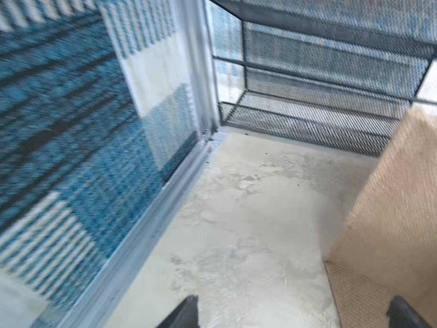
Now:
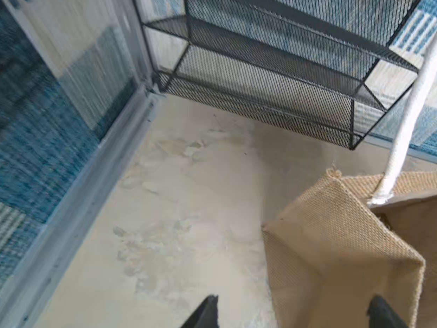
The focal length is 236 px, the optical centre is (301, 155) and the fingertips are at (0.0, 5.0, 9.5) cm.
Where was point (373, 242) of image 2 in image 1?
out of view
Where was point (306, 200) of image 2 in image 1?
[382, 176]
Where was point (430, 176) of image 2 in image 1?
out of view
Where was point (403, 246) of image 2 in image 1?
out of view
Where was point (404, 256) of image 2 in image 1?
out of view
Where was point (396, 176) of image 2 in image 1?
out of view
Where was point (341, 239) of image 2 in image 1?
[435, 213]
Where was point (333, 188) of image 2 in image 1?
[418, 133]
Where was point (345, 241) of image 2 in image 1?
out of view
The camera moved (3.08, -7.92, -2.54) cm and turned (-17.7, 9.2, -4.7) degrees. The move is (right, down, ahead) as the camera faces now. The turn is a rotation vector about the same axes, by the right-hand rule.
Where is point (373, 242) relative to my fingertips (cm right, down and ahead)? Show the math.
Same point in image 1: out of view, so can't triangulate
Estimated depth ≈ 19.2 cm
Right of the camera ≈ 5.9 cm
Down from the camera ≈ 6.7 cm
Offset = (right, down, depth) - fingertips = (5.9, 6.7, 19.2) - (0.0, 5.0, 9.5) = (5.9, 1.7, 9.7) cm
Would the fingertips close on that exact spot? no
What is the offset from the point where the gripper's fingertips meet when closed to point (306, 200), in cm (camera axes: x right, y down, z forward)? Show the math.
Same point in image 1: (382, 176)
Lens distortion: small
With the camera's turn undone = (382, 176) rotated by (17.7, -9.2, 4.7) degrees = (343, 108)
Shift in y = 108 - 200 = -92 px
Pixels from centre = 108 - 155 = -47 px
Depth = (focal length * move down - pixels from centre * move ahead) / shift = (236 * (-7.92) - (-47) * (-2.54)) / (-92) = (-1869.12 - 119.38) / (-92) = -1988.5 / (-92) = 21.6 cm
Right of the camera ≈ 0.5 cm
Down from the camera ≈ 3.8 cm
Offset = (right, down, depth) - fingertips = (0.5, 3.8, 21.6) - (0.0, 5.0, 9.5) = (0.5, -1.2, 12.1) cm
Would the fingertips close on that exact spot? no
